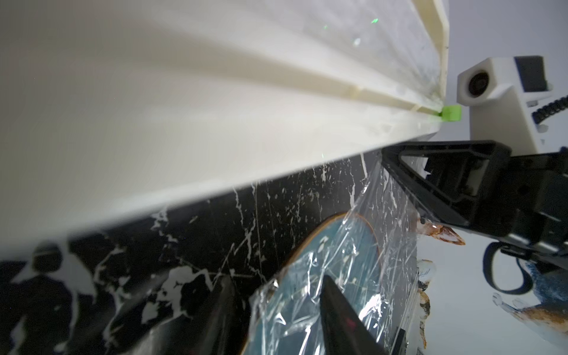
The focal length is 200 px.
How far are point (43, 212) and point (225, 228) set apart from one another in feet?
0.218

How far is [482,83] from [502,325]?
26.06 inches

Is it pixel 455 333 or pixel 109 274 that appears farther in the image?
pixel 455 333

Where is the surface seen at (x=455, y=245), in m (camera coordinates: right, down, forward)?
(0.462, 0.175, 0.515)

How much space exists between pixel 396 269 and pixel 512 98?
1.117 ft

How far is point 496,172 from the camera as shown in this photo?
0.466 ft

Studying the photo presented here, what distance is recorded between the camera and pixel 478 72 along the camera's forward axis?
0.169 metres

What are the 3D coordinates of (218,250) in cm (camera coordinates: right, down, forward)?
(-3.2, 3.8, 10.6)

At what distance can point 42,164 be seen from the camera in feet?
0.198

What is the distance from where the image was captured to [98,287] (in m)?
0.072

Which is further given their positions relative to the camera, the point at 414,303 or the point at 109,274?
the point at 414,303

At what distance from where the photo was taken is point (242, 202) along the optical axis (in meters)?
0.116

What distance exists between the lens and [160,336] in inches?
3.43

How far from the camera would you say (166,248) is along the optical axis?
0.287 feet

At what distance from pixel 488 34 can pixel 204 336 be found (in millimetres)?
637

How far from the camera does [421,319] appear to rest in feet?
2.054

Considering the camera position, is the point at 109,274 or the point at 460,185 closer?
the point at 109,274

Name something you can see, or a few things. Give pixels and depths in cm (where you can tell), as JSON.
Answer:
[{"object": "long cream box", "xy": [215, 123]}, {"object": "plate", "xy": [340, 243], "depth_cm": 20.9}]
